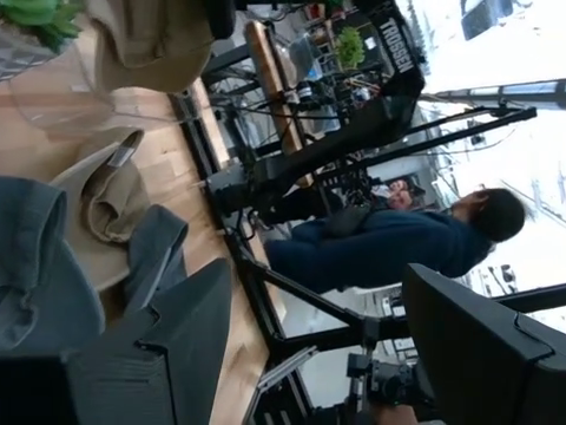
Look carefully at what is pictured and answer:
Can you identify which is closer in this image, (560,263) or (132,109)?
(132,109)

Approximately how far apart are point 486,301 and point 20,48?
14.56 inches

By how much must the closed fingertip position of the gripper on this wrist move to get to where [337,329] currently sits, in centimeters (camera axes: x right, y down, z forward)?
(10.3, 23.0, 69.9)

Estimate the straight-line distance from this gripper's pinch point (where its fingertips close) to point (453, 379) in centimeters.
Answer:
4.0

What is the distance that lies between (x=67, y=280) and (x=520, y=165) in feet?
15.964

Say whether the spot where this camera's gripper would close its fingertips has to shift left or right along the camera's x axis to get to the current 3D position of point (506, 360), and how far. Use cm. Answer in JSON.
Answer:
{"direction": "right", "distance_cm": 2.4}

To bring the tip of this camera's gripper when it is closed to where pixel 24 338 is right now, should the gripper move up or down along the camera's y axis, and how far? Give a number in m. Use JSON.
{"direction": "down", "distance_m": 0.090}

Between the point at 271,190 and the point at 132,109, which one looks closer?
the point at 132,109

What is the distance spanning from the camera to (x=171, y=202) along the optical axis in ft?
2.157

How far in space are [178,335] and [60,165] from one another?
47.6 cm

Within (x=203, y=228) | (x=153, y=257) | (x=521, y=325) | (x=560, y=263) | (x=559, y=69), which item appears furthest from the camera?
(x=560, y=263)

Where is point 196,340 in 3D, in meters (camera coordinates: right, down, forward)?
(-0.016, 0.024, 0.071)

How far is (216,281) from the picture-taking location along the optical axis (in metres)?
0.088

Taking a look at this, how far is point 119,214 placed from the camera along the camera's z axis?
49.8cm

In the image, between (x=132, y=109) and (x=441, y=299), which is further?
(x=132, y=109)

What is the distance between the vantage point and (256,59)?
164.7 cm

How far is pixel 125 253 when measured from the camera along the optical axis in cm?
49.3

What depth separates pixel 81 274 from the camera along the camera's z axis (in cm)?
37.5

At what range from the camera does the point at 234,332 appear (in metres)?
0.736

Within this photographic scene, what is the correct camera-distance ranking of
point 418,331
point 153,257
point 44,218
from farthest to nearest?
1. point 153,257
2. point 44,218
3. point 418,331

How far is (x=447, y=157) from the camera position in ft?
15.214

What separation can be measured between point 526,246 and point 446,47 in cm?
245.6

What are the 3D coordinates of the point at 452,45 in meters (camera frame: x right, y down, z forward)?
(1.977, -1.948, 4.382)

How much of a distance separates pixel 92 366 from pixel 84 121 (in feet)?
1.839

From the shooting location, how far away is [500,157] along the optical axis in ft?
14.449

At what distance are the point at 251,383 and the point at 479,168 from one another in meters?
4.585

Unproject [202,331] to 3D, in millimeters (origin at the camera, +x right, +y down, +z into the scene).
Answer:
(-16, 23, 75)
